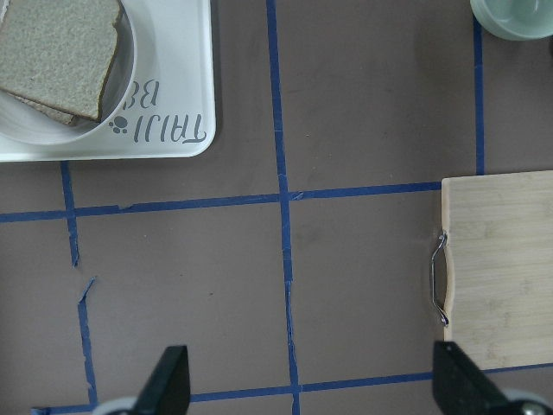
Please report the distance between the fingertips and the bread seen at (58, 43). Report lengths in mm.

394 millimeters

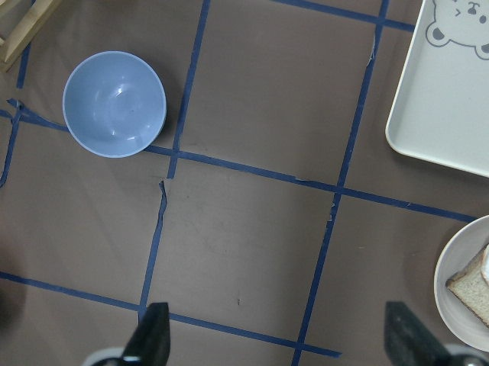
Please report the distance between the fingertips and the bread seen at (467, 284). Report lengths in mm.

448 millimeters

